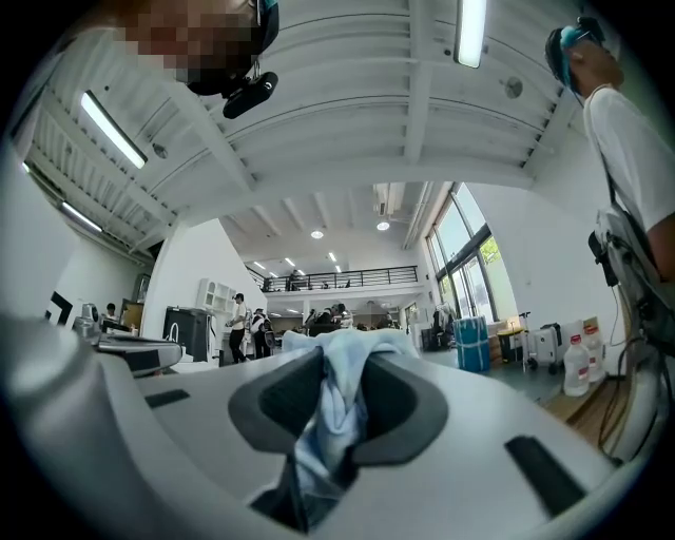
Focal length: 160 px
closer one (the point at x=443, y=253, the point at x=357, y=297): point at x=443, y=253
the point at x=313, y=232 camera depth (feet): 23
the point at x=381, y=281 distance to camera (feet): 23
